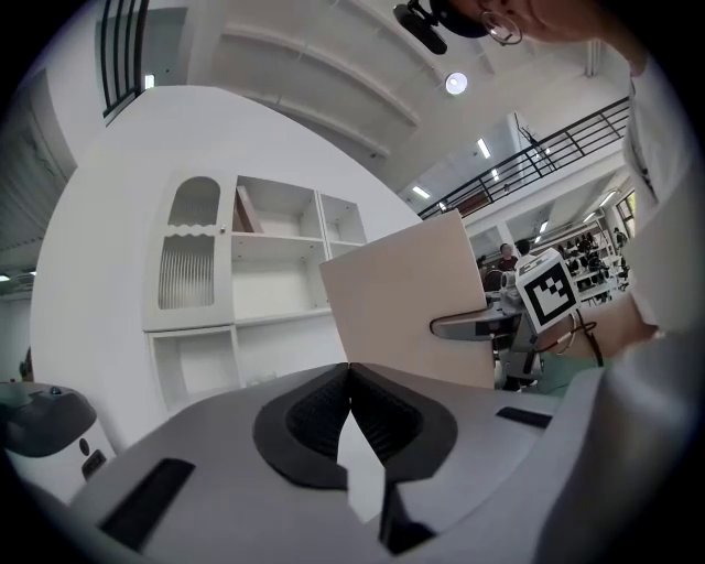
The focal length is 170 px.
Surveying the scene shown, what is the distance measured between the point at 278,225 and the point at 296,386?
932 mm

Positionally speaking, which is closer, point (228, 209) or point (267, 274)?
point (228, 209)

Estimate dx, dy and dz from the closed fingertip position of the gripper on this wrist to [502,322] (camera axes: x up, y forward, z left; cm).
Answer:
(0.6, 4.5, -16.9)

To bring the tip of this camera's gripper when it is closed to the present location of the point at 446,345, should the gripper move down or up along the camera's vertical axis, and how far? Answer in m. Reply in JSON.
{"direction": "down", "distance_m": 0.039}

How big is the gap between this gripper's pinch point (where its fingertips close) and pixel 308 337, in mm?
736

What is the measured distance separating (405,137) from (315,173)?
171.39 inches

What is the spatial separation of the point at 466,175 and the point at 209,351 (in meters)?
6.769

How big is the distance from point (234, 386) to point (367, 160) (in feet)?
17.147

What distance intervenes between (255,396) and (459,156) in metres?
6.171

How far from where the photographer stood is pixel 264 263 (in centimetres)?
75.2

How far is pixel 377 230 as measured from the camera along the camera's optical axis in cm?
138.4

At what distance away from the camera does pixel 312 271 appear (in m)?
0.832

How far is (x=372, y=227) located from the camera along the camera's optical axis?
1.362 m

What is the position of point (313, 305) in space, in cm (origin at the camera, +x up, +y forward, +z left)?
(-12.0, 84.1, 20.3)

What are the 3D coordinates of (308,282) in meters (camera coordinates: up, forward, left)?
(0.000, 0.868, 0.233)

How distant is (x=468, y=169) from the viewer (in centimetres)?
403.3

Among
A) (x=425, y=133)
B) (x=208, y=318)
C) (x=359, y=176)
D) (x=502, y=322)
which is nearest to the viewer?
(x=502, y=322)

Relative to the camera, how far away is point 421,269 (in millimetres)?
224

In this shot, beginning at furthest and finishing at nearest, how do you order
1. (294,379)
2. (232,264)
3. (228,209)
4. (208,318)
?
(232,264) → (228,209) → (208,318) → (294,379)

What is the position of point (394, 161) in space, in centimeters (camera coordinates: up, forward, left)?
(360.0, 421.9, -124.9)

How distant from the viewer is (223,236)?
0.461 m

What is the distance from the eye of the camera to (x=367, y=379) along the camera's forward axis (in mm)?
88

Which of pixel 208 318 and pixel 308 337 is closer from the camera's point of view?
pixel 208 318

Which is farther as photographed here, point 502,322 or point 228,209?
point 228,209

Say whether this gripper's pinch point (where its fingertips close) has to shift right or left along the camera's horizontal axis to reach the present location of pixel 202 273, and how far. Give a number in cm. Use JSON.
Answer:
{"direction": "left", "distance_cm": 46.3}

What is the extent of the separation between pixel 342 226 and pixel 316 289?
0.469 m

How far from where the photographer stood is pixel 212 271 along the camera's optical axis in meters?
0.421
